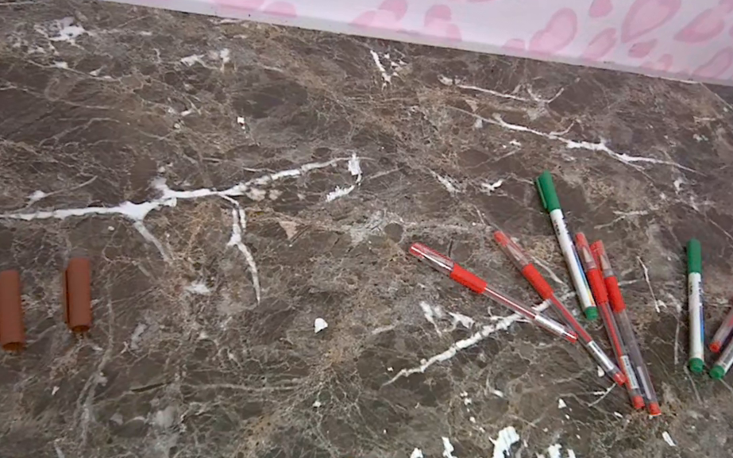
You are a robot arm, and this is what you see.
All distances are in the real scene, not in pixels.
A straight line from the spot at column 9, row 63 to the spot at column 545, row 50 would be 56.3 centimeters long.
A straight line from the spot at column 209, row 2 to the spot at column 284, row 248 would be 26.5 centimeters long.
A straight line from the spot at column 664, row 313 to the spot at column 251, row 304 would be 37.0 centimeters long.
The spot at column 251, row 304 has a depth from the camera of 35.3 centimeters.
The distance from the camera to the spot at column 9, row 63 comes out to 39.3 centimeters.
